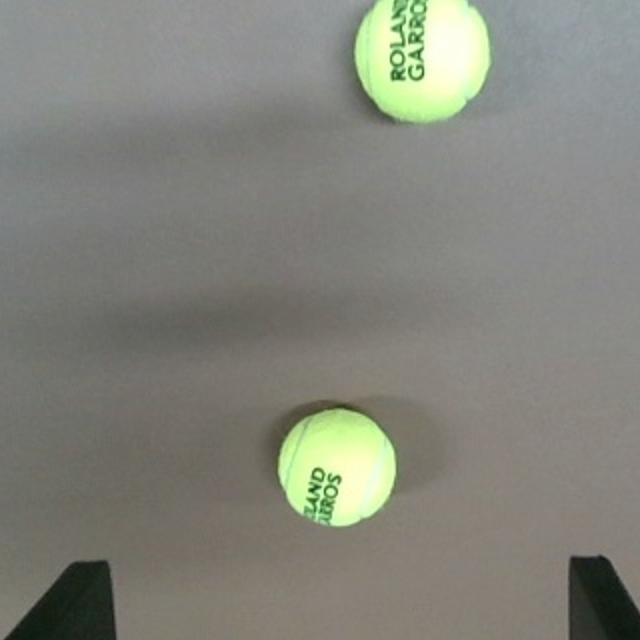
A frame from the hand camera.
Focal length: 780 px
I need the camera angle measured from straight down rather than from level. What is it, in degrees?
19
